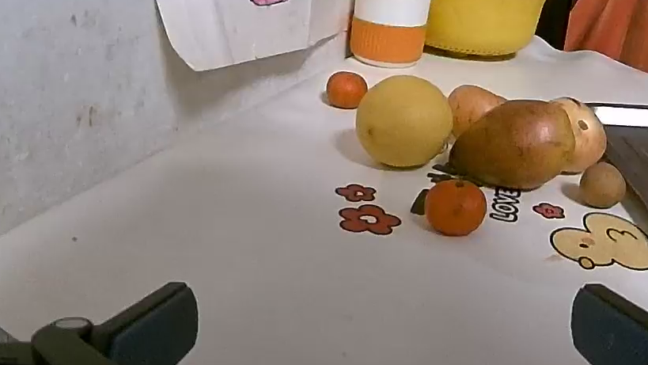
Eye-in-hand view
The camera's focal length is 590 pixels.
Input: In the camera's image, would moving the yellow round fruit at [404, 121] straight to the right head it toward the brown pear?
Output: yes
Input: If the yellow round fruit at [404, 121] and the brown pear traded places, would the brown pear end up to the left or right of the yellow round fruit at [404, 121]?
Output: left
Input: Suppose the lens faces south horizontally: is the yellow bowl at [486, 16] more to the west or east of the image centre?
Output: west
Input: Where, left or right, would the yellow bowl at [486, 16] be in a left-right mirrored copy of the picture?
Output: left
